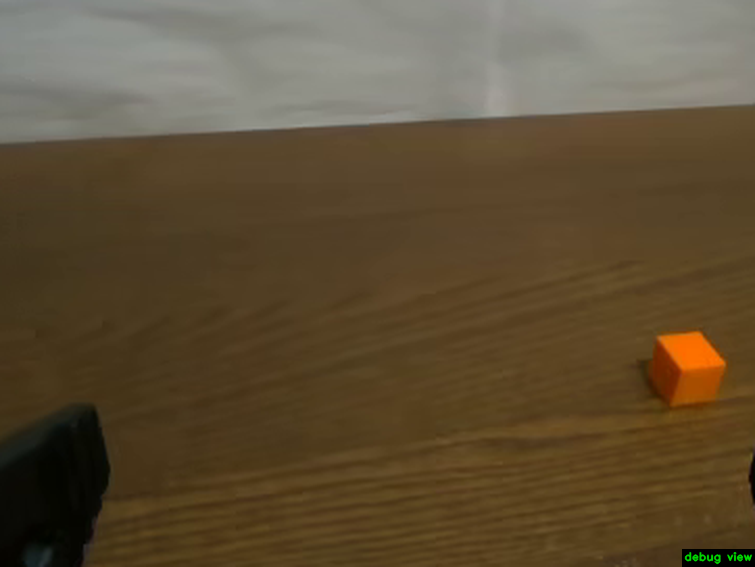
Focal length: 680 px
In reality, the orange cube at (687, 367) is 0.038 m wide.
